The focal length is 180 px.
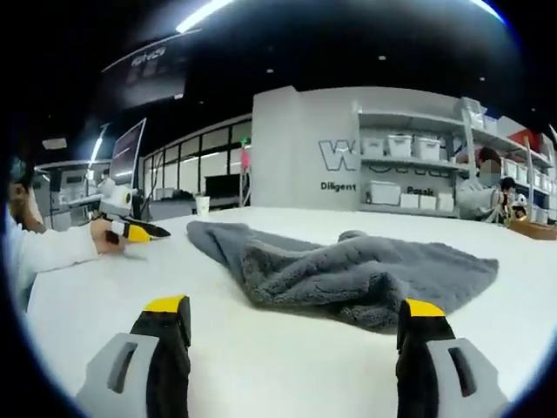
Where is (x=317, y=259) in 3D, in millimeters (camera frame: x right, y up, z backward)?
(30, -44, -193)

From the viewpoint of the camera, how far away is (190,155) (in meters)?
4.37

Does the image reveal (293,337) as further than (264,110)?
No

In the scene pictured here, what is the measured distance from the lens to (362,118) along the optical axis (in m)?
1.93

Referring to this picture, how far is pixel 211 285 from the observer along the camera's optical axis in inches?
7.97

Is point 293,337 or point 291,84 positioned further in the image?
point 291,84

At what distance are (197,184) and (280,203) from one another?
277.0cm

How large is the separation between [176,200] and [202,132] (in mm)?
2651

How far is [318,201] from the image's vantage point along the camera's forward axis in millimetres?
2777

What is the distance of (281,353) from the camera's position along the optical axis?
10.6 cm

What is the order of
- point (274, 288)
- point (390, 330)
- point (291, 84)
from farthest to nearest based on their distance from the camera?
point (291, 84) > point (274, 288) > point (390, 330)

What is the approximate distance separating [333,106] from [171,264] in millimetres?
2993

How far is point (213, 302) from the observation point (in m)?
0.17

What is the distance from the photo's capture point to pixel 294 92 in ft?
8.36

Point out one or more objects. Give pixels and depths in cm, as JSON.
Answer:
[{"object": "towel", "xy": [348, 272], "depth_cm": 17.7}]

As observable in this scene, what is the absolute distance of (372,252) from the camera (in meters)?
0.22

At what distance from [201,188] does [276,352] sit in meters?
4.87

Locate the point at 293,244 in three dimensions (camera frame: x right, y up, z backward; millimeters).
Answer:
(8, -52, -356)
